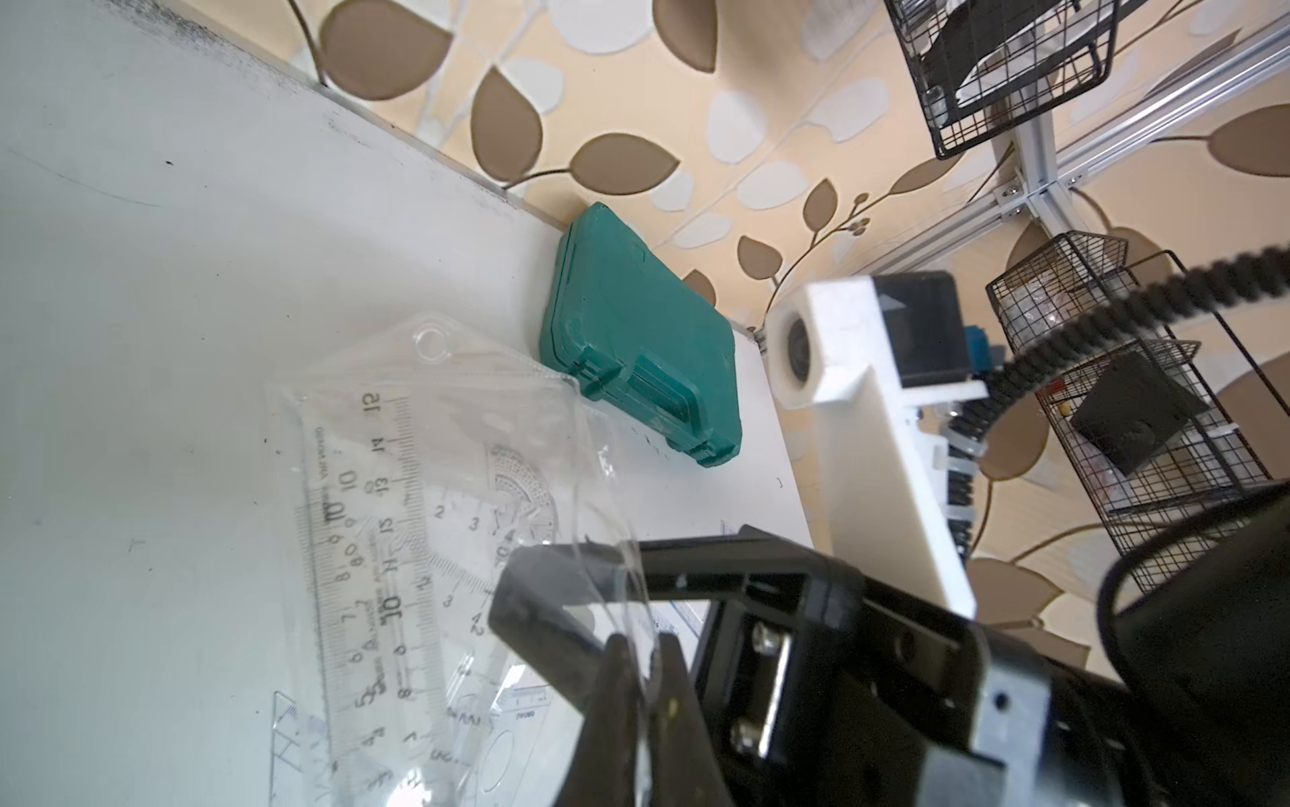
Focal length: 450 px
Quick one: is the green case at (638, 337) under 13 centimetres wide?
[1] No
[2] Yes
[1]
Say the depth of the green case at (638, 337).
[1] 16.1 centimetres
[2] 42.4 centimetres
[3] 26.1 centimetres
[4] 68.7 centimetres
[2]
